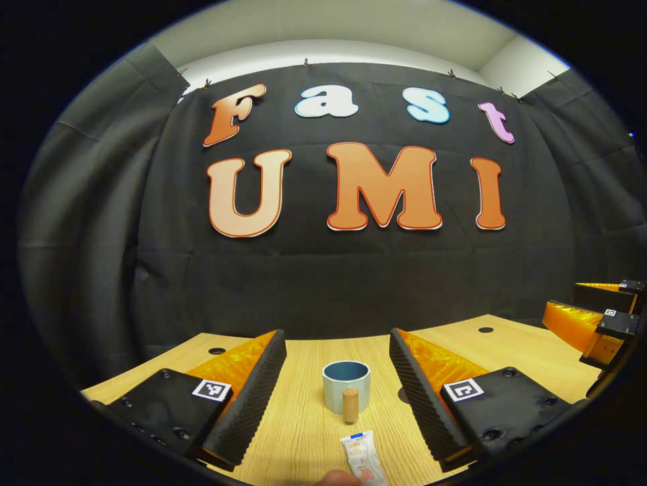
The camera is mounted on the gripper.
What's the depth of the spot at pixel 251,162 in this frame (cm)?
about 68.0 centimeters
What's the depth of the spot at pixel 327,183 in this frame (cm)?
about 67.3 centimeters
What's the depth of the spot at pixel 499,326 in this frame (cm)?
about 48.8 centimeters
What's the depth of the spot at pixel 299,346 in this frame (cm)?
about 58.0 centimeters
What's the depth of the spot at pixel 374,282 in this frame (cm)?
about 67.2 centimeters
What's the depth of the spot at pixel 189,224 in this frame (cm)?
about 68.4 centimeters
